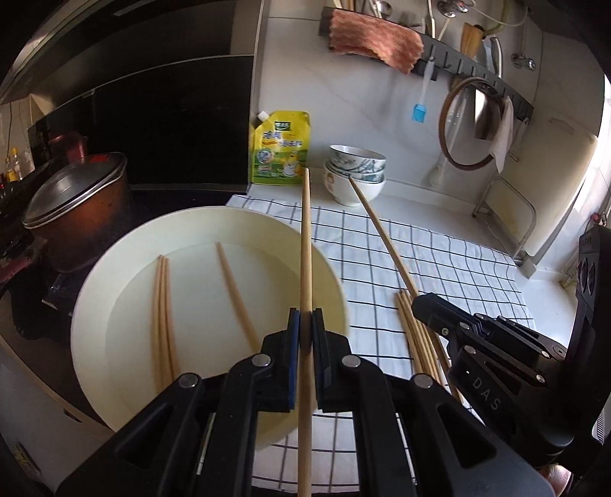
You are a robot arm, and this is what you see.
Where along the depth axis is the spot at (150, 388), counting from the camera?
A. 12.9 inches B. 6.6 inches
B. 6.6 inches
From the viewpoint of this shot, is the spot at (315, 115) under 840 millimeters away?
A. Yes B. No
A. Yes
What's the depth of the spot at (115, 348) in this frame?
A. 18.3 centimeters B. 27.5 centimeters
A. 18.3 centimeters
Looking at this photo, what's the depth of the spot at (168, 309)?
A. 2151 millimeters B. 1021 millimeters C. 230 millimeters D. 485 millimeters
C. 230 millimeters
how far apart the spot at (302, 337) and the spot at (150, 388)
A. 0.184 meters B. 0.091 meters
A. 0.184 meters
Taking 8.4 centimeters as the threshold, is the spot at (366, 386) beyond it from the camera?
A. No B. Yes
A. No
